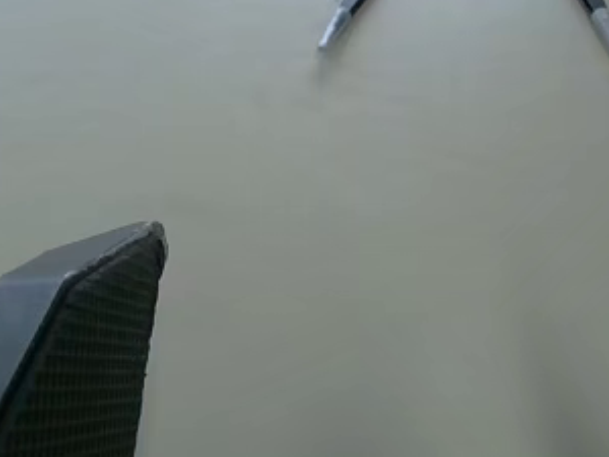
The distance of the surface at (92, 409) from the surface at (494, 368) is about 0.092 m.
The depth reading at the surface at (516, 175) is 0.192 m.
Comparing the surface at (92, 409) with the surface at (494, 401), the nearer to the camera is the surface at (92, 409).
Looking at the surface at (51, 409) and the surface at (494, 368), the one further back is the surface at (494, 368).
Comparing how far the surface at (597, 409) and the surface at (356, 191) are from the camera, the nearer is the surface at (597, 409).
